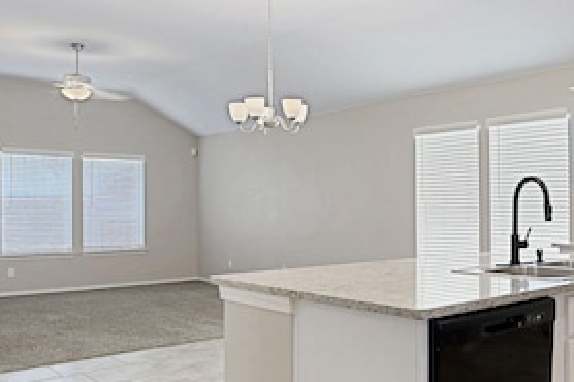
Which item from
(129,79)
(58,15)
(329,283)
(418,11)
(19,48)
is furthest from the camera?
(129,79)

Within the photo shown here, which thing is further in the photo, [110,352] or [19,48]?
[19,48]

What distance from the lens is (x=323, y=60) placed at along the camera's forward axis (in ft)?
22.2

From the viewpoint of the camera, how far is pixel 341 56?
6.51m

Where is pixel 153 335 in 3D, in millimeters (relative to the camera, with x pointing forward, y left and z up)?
(6277, 1182, -1360)

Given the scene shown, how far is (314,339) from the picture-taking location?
2.17 meters

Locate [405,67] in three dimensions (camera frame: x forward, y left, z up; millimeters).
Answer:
(6251, -1204, 1243)

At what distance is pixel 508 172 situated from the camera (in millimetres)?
5786

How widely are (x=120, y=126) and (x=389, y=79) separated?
199 inches

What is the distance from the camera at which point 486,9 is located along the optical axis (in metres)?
4.75

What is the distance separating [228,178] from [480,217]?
503 cm

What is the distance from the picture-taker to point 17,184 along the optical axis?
9.55 meters

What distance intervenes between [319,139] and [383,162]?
1.29 meters

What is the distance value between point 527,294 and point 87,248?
8.78 meters

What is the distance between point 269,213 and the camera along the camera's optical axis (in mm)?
9375

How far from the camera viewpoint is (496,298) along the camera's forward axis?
191 cm

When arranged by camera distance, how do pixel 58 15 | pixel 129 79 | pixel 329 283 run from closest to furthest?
1. pixel 329 283
2. pixel 58 15
3. pixel 129 79

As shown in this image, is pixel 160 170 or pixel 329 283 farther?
pixel 160 170

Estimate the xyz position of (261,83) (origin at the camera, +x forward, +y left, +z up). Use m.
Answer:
(8.00, 0.25, 1.30)

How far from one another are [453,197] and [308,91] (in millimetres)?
2292

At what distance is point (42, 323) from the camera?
7.20 metres

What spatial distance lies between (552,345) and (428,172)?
473 centimetres

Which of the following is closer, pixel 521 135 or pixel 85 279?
pixel 521 135
